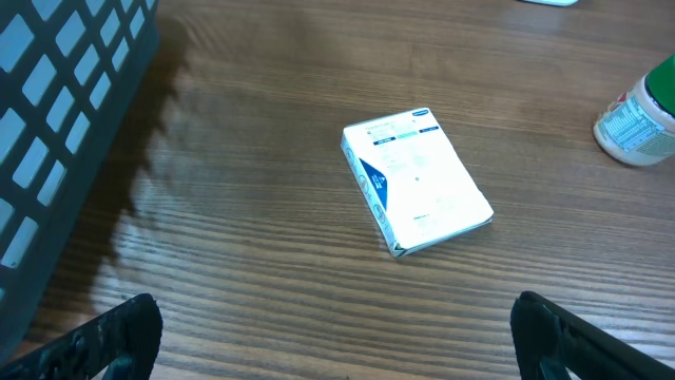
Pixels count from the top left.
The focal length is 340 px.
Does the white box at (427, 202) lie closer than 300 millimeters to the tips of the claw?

Yes

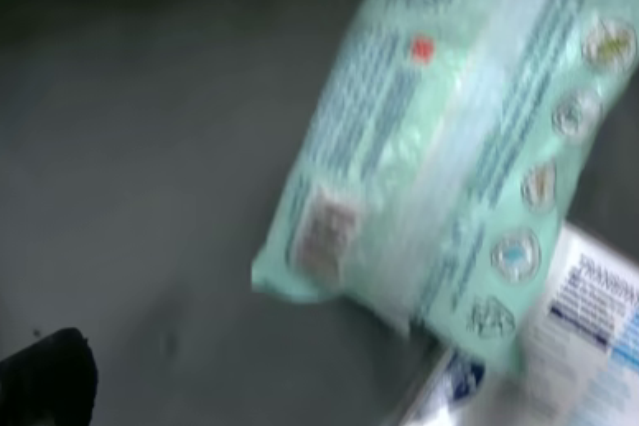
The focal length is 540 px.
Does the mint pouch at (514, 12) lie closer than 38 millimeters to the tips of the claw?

No

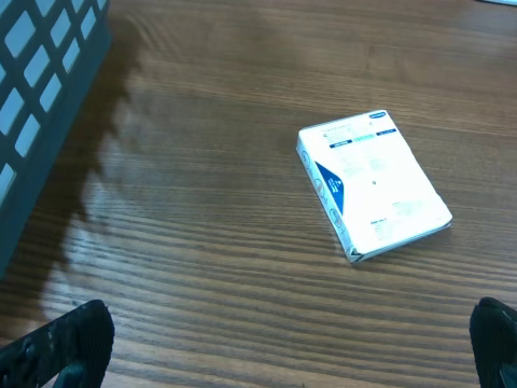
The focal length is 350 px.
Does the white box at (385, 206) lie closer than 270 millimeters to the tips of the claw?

Yes

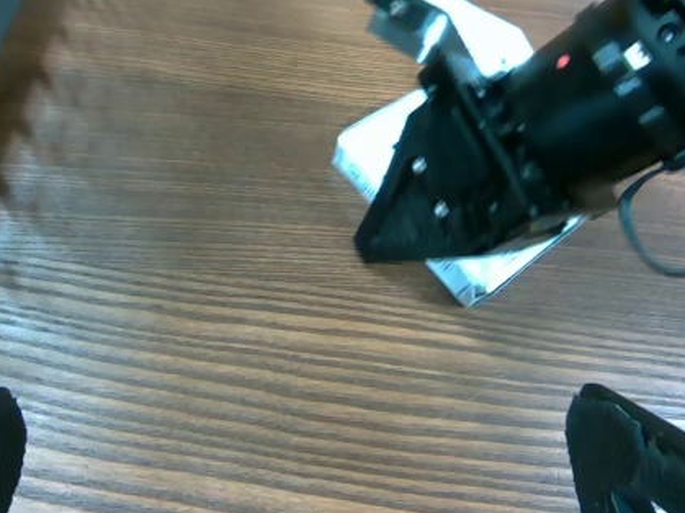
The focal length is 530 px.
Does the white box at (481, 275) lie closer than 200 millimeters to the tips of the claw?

Yes

